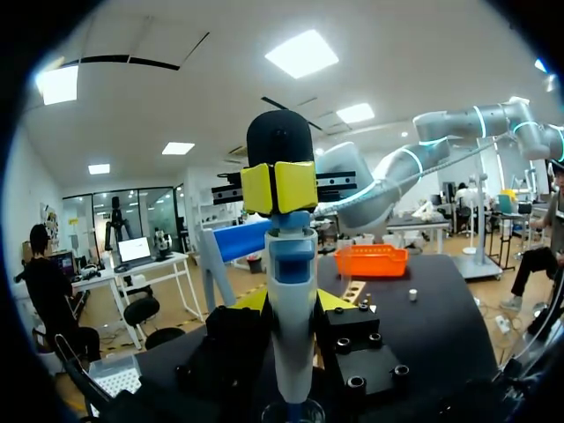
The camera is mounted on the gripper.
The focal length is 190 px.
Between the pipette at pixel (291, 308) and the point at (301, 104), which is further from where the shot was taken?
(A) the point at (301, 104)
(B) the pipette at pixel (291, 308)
A
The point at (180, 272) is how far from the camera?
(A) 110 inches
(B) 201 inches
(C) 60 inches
C
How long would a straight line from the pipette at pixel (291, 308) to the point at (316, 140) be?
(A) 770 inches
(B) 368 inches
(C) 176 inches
C
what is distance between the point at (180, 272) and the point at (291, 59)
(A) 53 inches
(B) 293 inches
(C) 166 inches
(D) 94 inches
D
